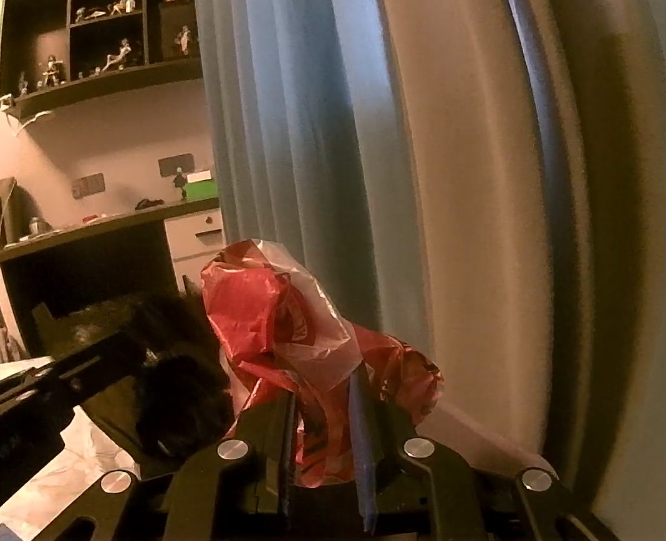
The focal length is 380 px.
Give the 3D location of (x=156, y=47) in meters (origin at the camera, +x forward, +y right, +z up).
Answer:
(1.380, -0.773, 1.005)

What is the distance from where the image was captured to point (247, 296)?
0.411 feet

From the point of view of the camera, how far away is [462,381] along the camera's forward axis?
1.267ft

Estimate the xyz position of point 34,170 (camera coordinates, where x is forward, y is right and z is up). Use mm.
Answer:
(1415, -1440, 503)

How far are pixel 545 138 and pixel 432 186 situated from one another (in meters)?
0.153

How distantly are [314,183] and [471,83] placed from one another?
1.178 ft

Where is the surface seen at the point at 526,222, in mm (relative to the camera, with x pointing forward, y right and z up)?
(242, 134, 34)

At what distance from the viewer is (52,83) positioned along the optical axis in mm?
1273

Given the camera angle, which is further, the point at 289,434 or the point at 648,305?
the point at 648,305

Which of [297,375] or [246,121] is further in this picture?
[246,121]

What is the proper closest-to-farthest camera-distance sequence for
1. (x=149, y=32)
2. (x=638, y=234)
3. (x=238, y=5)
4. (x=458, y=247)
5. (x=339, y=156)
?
(x=638, y=234), (x=458, y=247), (x=339, y=156), (x=238, y=5), (x=149, y=32)

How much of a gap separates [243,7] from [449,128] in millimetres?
649

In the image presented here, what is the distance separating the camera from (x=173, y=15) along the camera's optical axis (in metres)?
1.379

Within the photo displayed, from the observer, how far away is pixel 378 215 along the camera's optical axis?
1.806ft

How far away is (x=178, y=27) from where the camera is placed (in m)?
1.426

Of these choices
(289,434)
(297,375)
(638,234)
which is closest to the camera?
(289,434)

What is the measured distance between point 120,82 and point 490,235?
5.741 ft

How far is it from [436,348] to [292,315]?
344mm

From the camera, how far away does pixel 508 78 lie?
0.715 ft

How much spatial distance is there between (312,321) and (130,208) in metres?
1.884

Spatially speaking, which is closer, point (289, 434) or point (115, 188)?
point (289, 434)

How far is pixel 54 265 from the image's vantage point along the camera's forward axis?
1315 mm

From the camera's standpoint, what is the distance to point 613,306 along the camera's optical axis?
271 mm
